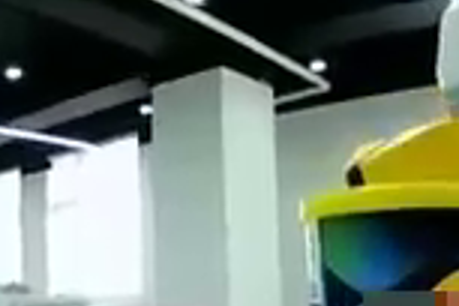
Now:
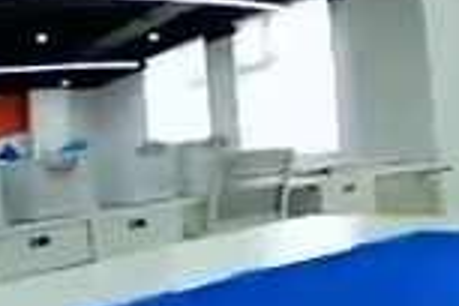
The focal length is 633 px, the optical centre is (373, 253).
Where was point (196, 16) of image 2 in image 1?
[14, 148]
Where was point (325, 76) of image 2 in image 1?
[132, 218]
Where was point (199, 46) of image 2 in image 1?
[15, 177]
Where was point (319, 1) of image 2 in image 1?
[130, 143]
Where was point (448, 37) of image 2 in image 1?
[245, 191]
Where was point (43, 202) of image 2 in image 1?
out of view
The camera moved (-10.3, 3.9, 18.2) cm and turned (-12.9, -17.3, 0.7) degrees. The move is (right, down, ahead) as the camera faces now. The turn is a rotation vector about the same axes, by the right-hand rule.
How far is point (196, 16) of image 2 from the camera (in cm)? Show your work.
Match in image 1: (14, 148)
Lens distortion: too large to triangulate
Depth by eye: about 611.2 cm
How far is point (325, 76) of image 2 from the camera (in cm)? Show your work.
Match in image 1: (132, 218)
Lens distortion: too large to triangulate
Depth by eye: about 556.1 cm
